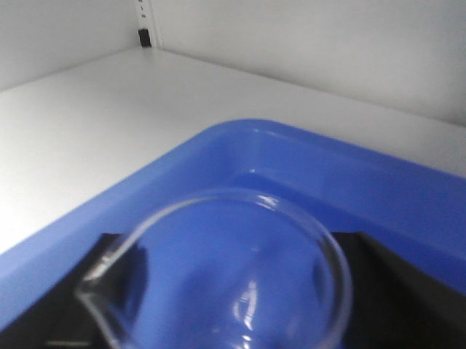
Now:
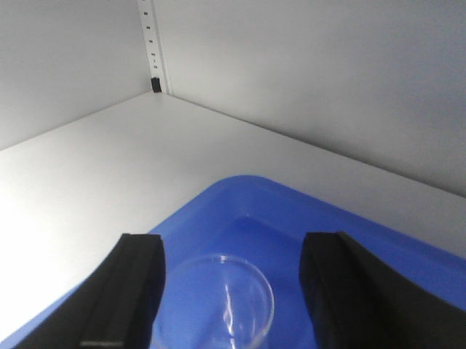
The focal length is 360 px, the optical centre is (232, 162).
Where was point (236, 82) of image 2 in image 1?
[236, 24]
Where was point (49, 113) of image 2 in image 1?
[18, 64]
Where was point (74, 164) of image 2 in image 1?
[42, 120]
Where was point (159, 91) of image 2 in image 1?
[148, 45]
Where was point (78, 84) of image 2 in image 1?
[51, 32]
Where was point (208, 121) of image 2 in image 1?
[204, 73]
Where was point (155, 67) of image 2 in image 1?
[143, 16]
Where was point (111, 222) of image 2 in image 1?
[78, 181]
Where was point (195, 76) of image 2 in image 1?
[188, 23]
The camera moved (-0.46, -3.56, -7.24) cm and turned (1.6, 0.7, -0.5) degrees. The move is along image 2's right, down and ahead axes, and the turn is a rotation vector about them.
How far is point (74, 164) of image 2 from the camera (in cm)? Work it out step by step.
Same point in image 1: (42, 120)
Lens distortion: small
Without the rotation = (42, 120) rotated by (-1.6, -0.7, 0.5) degrees = (37, 128)
Parallax in x = 37 - 74 = -37 px
Pixels from centre = 37 - 232 = -195 px
Depth = (focal length * move right - pixels from centre * move ahead) / parallax = (360 * (-0.46) - (-195) * (-7.24)) / (-37) = (-165.6 - 1411.8) / (-37) = -1577.4 / (-37) = 42.6 cm
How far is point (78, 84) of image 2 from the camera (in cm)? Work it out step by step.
Same point in image 1: (51, 32)
Lens distortion: small
Without the rotation = (51, 32) rotated by (-1.6, -0.7, 0.5) degrees = (48, 41)
Parallax in y = 41 - 84 = -43 px
Pixels from centre = 41 - 162 = -121 px
Depth = (focal length * move down - pixels from centre * move ahead) / parallax = (360 * (-3.56) - (-121) * (-7.24)) / (-43) = (-1281.6 - 876.04) / (-43) = -2157.64 / (-43) = 50.2 cm
